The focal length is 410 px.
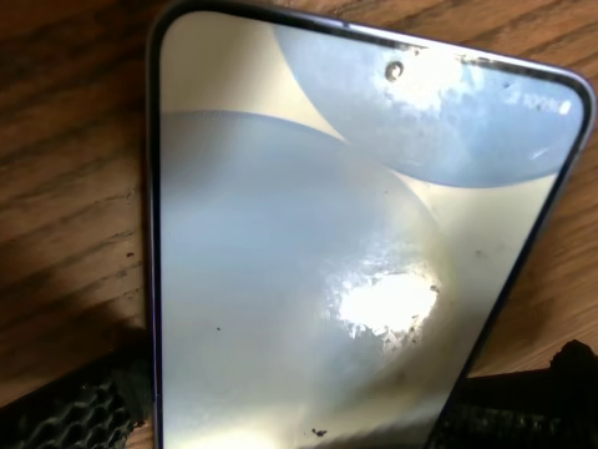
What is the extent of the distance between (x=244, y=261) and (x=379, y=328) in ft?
0.13

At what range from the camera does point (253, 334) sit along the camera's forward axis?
3.79 inches

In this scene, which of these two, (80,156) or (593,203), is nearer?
(80,156)

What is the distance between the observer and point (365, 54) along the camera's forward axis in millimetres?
71

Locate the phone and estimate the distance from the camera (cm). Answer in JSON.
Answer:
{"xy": [334, 418], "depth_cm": 11.3}

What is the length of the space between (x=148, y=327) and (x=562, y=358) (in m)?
0.09

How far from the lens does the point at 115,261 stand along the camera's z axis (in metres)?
0.09

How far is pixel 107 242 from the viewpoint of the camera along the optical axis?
8.2cm

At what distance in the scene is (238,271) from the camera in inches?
3.43

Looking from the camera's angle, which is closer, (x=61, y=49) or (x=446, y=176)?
(x=61, y=49)

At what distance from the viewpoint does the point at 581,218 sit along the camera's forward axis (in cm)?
13.0

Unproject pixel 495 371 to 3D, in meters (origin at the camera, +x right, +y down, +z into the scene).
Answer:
(0.085, 0.064, 0.168)

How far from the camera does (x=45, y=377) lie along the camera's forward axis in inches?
3.70

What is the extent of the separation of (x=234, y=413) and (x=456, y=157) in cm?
8.5

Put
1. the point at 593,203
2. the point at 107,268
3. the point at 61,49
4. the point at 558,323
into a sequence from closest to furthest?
the point at 61,49
the point at 107,268
the point at 593,203
the point at 558,323

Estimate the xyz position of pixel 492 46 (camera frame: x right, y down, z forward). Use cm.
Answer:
(4.3, -3.9, 8.6)

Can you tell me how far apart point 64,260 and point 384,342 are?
0.248 ft

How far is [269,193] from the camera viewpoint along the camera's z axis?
80 millimetres
